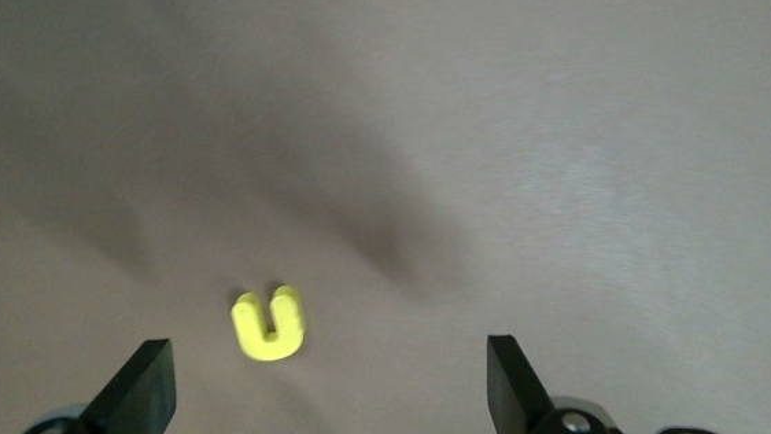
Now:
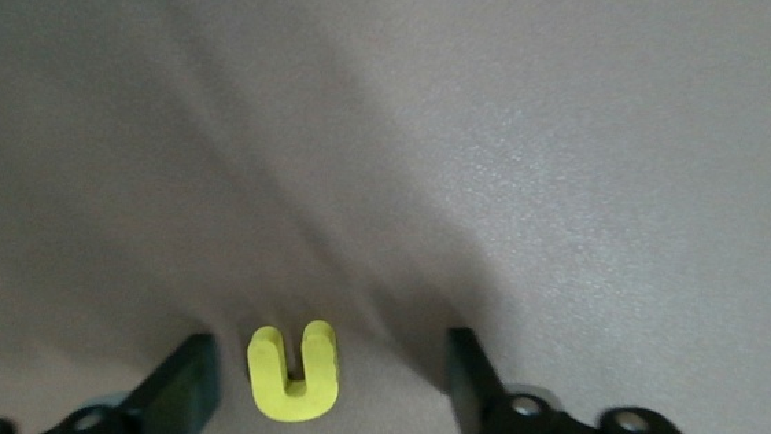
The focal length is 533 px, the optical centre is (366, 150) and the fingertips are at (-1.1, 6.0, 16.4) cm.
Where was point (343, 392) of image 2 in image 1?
[309, 335]
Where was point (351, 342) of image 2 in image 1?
[319, 293]
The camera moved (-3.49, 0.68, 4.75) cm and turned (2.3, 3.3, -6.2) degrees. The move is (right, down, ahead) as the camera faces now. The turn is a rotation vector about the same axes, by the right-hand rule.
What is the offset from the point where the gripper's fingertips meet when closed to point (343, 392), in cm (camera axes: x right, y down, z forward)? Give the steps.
Match in image 1: (309, 335)
Lens distortion: small
With the camera's turn undone = (309, 335) rotated by (-2.3, -3.3, 6.2) degrees = (255, 352)
Disparity in x = 255 − 343 = -88 px
Pixels from centre = 255 − 366 = -111 px
Depth = (focal length × move right − pixels from centre × move ahead) / disparity = (533 × (-3.49) − (-111) × 4.75) / (-88) = (-1860.17 − (-527.25)) / (-88) = -1332.92 / (-88) = 15.1 cm
Right of the camera = (x − centre x) × depth / focal length = (343 − 366) × 15.1 / 533 = -0.7 cm
Down from the camera = (y − centre y) × depth / focal length = (392 − 150) × 15.1 / 533 = 6.9 cm
From the fingertips = (right, down, depth) − fingertips = (-0.7, 6.9, 15.1) − (-1.1, 6.0, 16.4) = (0.4, 0.9, -1.3) cm
Between the fingers? yes
